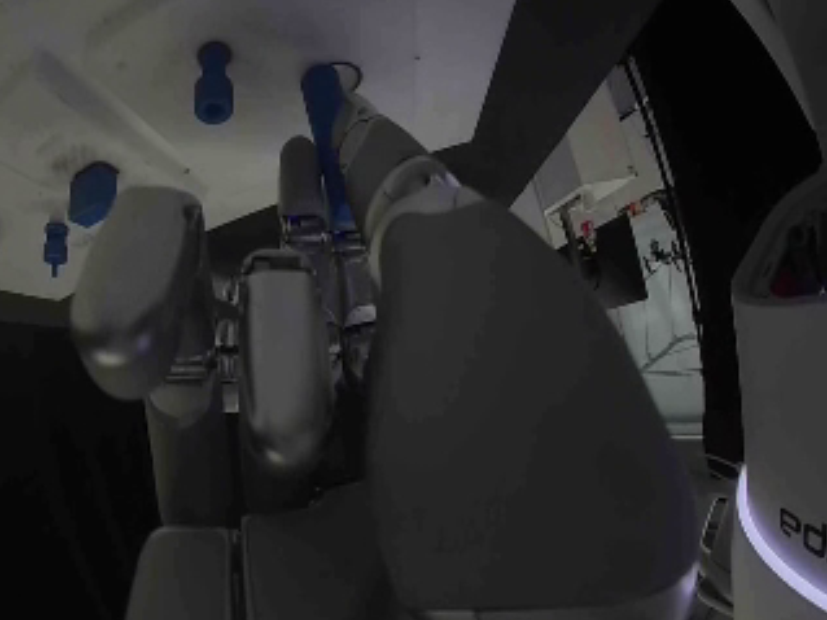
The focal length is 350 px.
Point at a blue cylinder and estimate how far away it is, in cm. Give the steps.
Pixel: (213, 92)
Endpoints: (213, 42), (213, 123)
Span in the image = 123 − 42 = 81 px
Real span ≈ 2.3 cm
Depth = focal length × real span ÷ span in the image = 350 × 2.3 ÷ 81 = 9.9 cm
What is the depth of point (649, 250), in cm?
310.8
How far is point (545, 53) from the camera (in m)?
0.18
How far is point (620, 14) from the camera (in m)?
0.15
